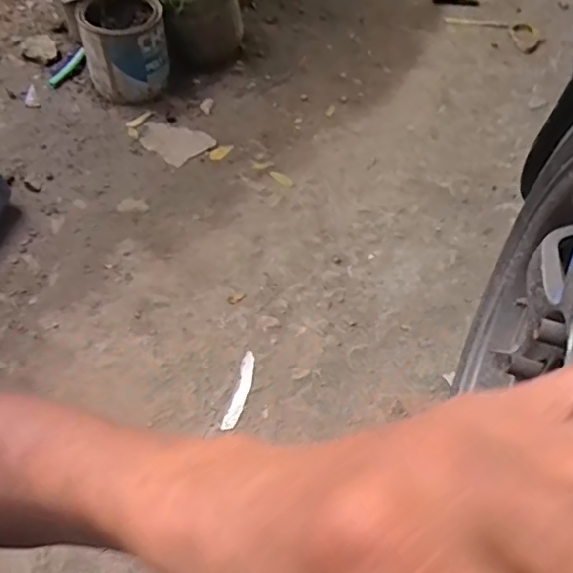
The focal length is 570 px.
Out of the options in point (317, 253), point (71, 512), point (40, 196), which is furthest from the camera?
point (40, 196)

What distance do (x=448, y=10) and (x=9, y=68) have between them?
3.301 feet

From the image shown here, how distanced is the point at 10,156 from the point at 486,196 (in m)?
0.857

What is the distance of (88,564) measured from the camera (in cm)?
65.8

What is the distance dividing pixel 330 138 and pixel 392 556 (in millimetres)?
1079

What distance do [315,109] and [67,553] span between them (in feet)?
2.977

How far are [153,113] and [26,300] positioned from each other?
1.509 feet

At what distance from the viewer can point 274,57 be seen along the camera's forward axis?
4.045 feet

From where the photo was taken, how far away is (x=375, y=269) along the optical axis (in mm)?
898

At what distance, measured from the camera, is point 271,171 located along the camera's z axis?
1.039 meters

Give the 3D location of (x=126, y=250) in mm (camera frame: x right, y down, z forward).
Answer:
(-258, -59, 925)

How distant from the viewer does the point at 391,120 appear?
3.734 ft

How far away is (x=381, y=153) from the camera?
1.055 metres

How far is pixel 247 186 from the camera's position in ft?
3.318

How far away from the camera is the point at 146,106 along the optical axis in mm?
1142

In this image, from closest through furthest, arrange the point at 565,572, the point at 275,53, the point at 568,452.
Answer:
the point at 565,572 → the point at 568,452 → the point at 275,53

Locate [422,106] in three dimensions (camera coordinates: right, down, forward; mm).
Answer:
(274, -364, 1162)

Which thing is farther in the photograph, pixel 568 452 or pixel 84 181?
pixel 84 181

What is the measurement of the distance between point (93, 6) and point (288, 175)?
0.473 meters

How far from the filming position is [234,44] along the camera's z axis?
1.193 m

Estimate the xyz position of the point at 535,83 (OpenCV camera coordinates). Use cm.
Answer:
(51.4, -41.9, 118.8)

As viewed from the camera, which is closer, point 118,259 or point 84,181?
point 118,259

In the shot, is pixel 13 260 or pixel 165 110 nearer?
pixel 13 260
